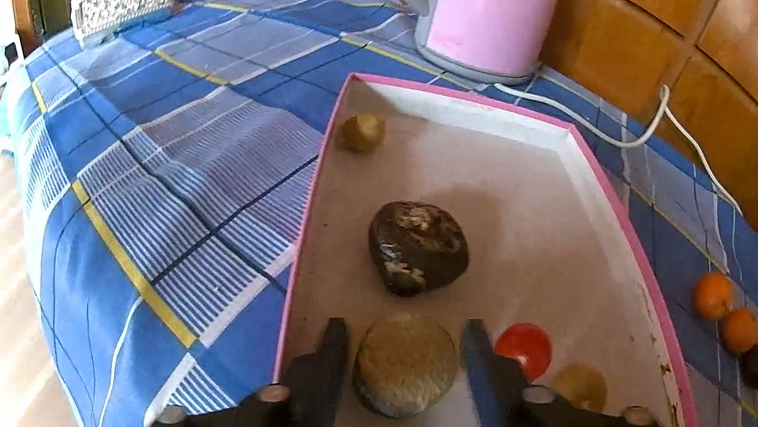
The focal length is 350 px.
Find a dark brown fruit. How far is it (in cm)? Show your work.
Pixel: (417, 246)
Edges: (372, 258), (462, 231)
Span in pixels = √((462 − 372)² + (258 − 231)²) = 94 px
Real span ≈ 4.4 cm
Depth = focal length × real span / span in pixels = 350 × 4.4 / 94 = 16.4 cm
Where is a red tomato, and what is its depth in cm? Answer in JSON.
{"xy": [524, 342], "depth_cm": 13.0}
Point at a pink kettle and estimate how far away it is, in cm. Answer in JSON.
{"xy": [486, 3], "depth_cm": 27.7}
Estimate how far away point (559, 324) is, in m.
0.166
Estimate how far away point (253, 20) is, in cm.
37.1
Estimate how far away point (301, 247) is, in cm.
13.3
